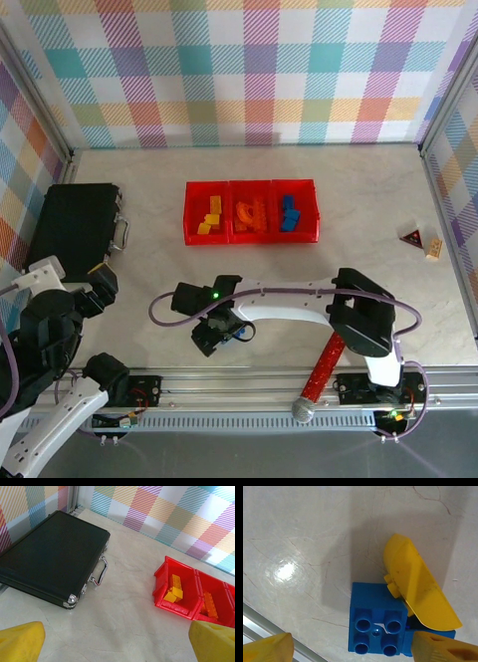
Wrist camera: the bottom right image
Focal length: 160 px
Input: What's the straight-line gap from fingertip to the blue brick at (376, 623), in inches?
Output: 0.7 inches away.
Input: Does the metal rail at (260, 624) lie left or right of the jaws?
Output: Left, I think.
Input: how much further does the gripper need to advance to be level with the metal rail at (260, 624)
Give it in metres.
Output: Estimated 0.040 metres.
